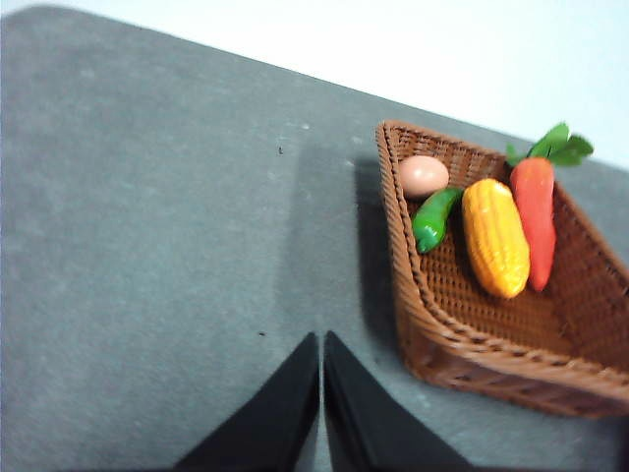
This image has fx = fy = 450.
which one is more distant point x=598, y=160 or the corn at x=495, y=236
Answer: point x=598, y=160
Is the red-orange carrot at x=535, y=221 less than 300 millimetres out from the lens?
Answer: no
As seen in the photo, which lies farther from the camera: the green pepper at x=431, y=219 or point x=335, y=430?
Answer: the green pepper at x=431, y=219
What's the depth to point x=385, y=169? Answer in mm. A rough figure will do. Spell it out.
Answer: three hundred sixty millimetres
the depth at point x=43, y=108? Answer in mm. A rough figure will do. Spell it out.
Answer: three hundred ninety-seven millimetres
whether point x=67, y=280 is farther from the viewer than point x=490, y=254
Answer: no
